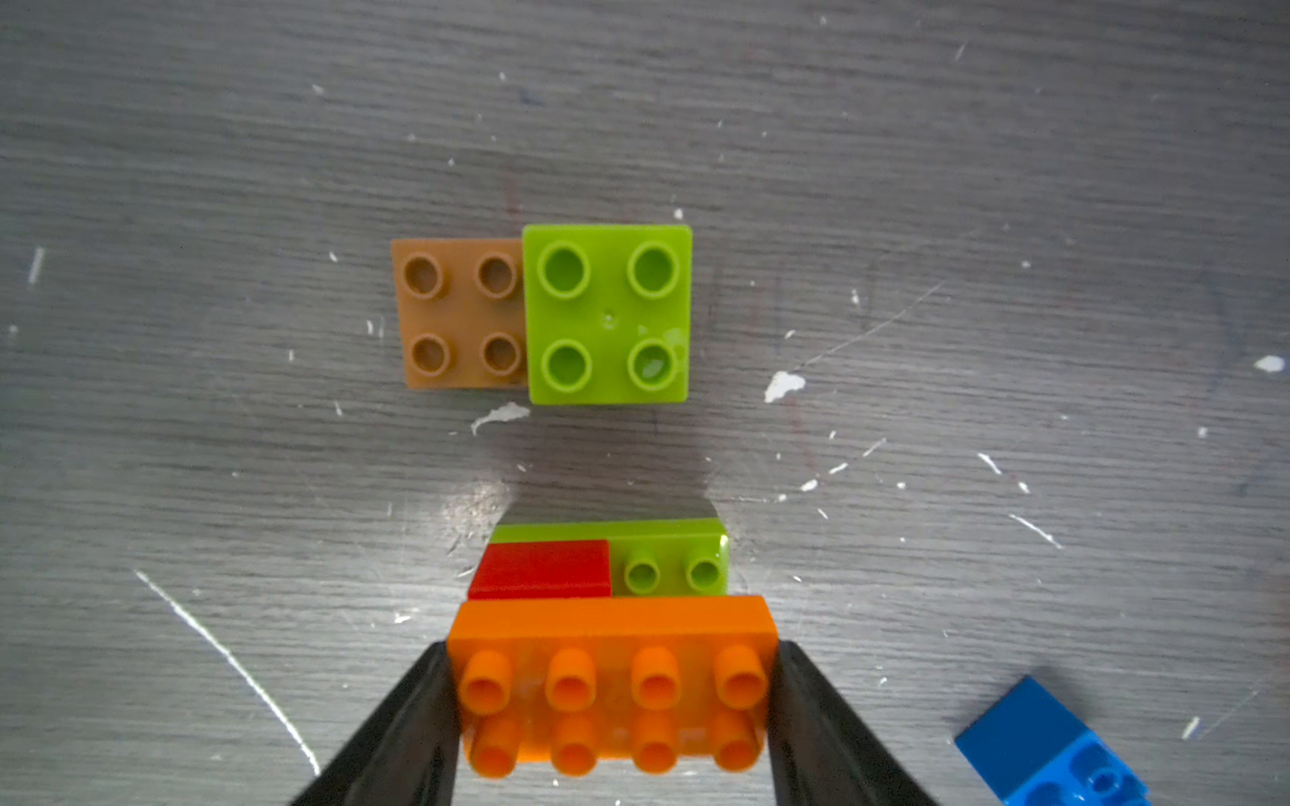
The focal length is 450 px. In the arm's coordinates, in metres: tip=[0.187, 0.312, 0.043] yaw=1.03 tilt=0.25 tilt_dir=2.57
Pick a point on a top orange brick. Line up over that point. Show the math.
Top orange brick: pixel (612, 686)
Where the gripper would land: (631, 662)
Offset right in the picture ≈ -0.003 m
Offset up in the picture ≈ 0.002 m
Picture right, in the arm's axes = (cos(yaw), sin(yaw)) = (cos(1.03), sin(1.03)) = (0.515, 0.857)
Picture up, in the arm's axes = (-sin(yaw), cos(yaw)) = (-0.857, 0.515)
Move = offset right × picture right + offset up × picture up = -0.003 × (0.515, 0.857) + 0.002 × (-0.857, 0.515) = (-0.003, -0.002) m
New position = tip + move = (0.187, 0.312) + (-0.003, -0.002) = (0.184, 0.310) m
Length of the move = √((-0.003)² + (-0.002)²) = 0.004 m
Lined up already (within 0.02 m)? 0.004 < 0.02, so yes
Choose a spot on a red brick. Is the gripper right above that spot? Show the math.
Red brick: pixel (539, 568)
Where the gripper would land: (631, 662)
Offset right in the picture ≈ -0.021 m
Offset up in the picture ≈ 0.012 m
Picture right, in the arm's axes = (cos(yaw), sin(yaw)) = (cos(1.03), sin(1.03)) = (0.515, 0.857)
Picture up, in the arm's axes = (-sin(yaw), cos(yaw)) = (-0.857, 0.515)
Move = offset right × picture right + offset up × picture up = -0.021 × (0.515, 0.857) + 0.012 × (-0.857, 0.515) = (-0.021, -0.012) m
New position = tip + move = (0.187, 0.312) + (-0.021, -0.012) = (0.166, 0.300) m
Length of the move = √((-0.021)² + (-0.012)²) = 0.024 m
Lined up (within 0.02 m)? 0.024 ≥ 0.02, so no
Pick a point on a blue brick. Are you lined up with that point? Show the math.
Blue brick: pixel (1054, 758)
Where the gripper would land: (631, 662)
Offset right in the picture ≈ 0.119 m
Offset up in the picture ≈ -0.045 m
Picture right, in the arm's axes = (cos(yaw), sin(yaw)) = (cos(1.03), sin(1.03)) = (0.515, 0.857)
Picture up, in the arm's axes = (-sin(yaw), cos(yaw)) = (-0.857, 0.515)
Move = offset right × picture right + offset up × picture up = 0.119 × (0.515, 0.857) + (-0.045) × (-0.857, 0.515) = (0.100, 0.079) m
New position = tip + move = (0.187, 0.312) + (0.100, 0.079) = (0.287, 0.391) m
Length of the move = √(0.100² + 0.079²) = 0.127 m
Lined up (within 0.02 m)? 0.127 ≥ 0.02, so no
